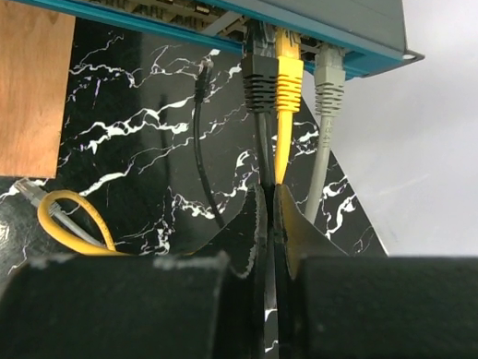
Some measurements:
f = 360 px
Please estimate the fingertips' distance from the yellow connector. 5.1 centimeters
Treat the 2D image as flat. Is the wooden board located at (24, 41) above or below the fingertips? above
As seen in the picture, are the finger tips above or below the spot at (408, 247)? above
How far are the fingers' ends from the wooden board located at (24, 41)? 32.3 centimeters
